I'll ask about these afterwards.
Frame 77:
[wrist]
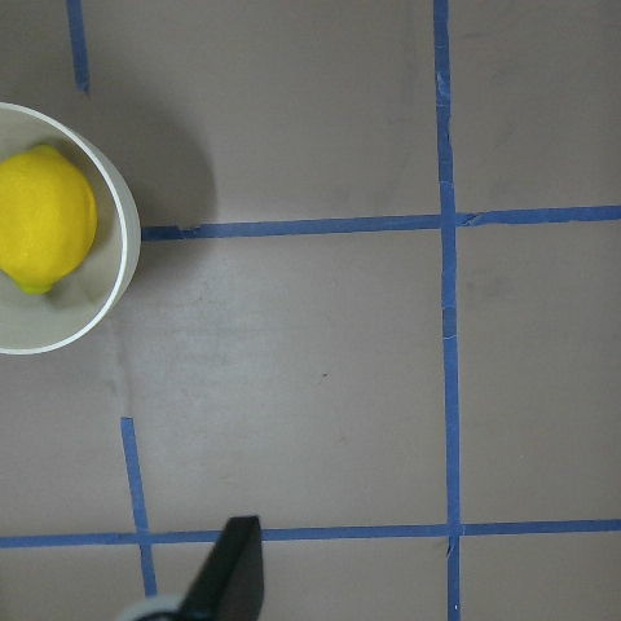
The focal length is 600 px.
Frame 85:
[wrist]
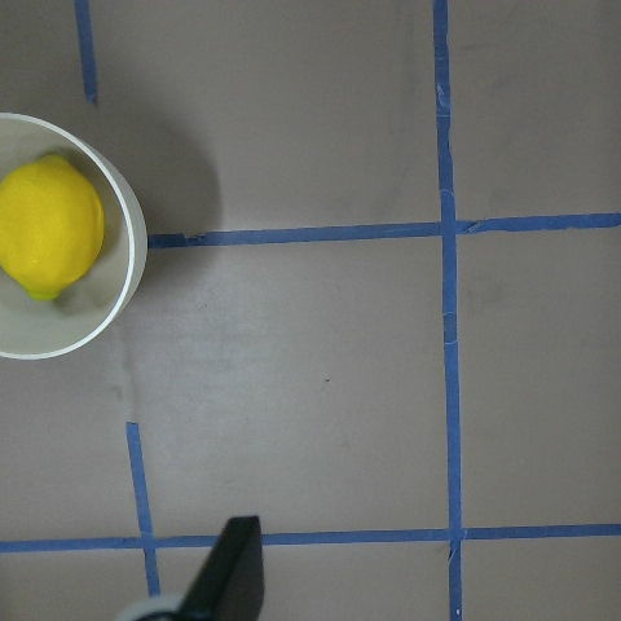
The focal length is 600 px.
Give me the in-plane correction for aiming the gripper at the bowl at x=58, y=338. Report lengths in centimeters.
Left: 23.3 centimetres, up: 1.4 centimetres.
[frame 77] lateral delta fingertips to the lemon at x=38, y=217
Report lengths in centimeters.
Left: 22.9 centimetres.
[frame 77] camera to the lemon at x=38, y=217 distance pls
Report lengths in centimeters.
~36.3 centimetres.
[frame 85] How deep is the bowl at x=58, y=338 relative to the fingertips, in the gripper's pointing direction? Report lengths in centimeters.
~23.5 centimetres.
